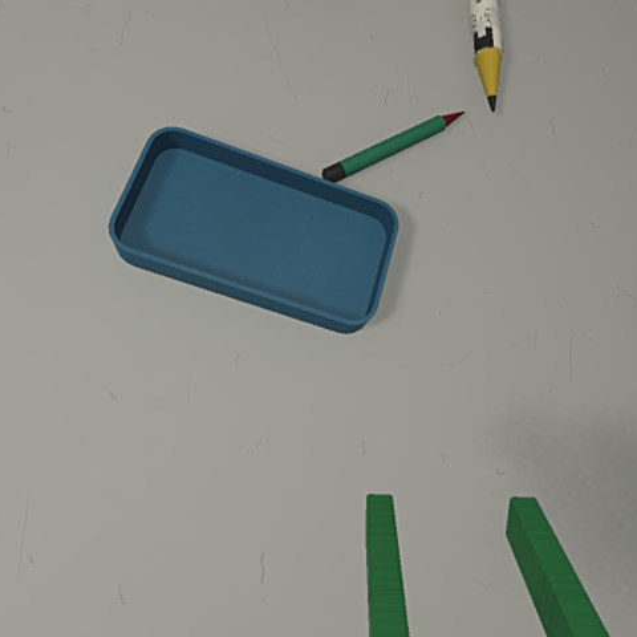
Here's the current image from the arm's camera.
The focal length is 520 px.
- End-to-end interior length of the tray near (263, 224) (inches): 4.3
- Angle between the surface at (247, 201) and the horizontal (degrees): 0
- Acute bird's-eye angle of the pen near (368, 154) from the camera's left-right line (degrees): 33
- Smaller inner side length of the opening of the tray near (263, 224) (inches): 2.2
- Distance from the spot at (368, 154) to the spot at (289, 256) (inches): 2.5
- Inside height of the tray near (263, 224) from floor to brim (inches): 0.5
